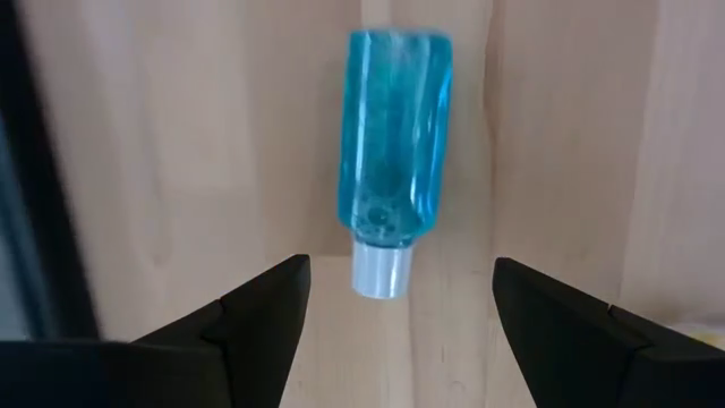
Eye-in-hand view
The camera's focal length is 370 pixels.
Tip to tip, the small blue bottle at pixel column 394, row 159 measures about 0.090m.
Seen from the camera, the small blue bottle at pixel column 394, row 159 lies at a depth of 0.115m.
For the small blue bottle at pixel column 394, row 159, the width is 0.034m.
